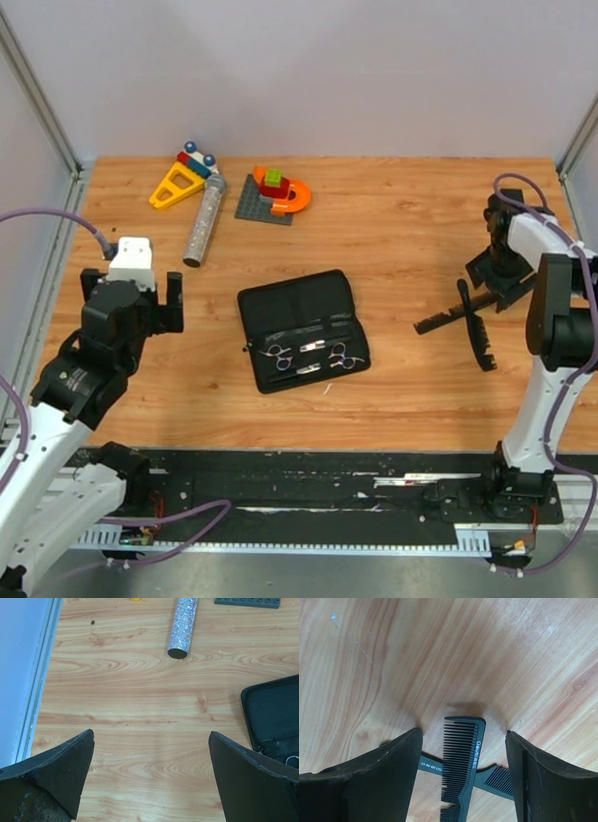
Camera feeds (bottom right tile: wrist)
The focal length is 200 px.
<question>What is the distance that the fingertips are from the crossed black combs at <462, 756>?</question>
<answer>Something like 2.5 cm.</answer>
